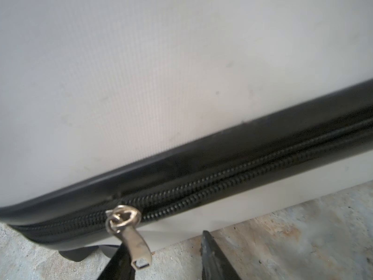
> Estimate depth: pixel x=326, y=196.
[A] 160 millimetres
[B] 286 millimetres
[A] 160 millimetres
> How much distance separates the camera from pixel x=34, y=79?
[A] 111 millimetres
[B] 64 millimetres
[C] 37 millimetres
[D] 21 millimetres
[C] 37 millimetres
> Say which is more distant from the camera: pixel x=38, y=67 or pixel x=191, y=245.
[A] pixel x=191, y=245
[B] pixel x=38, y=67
[A] pixel x=191, y=245
